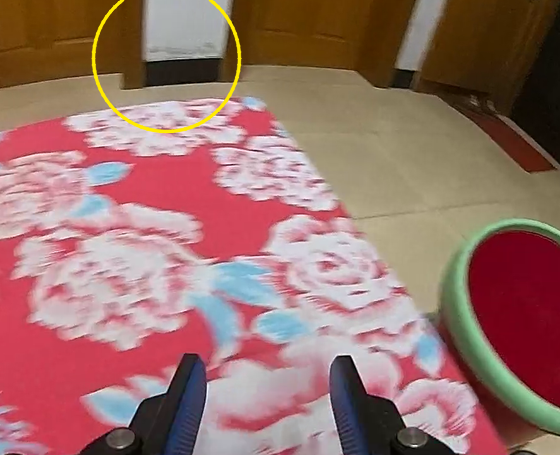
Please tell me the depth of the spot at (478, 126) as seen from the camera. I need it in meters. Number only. 2.04
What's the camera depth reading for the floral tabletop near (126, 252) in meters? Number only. 0.25
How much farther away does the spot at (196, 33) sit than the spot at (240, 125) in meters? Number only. 1.14
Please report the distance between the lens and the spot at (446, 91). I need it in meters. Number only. 2.23
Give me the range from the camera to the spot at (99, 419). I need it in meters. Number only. 0.17
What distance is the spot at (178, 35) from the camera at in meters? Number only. 1.50
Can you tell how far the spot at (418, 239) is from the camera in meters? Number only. 1.18
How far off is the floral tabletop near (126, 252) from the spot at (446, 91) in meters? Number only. 2.47
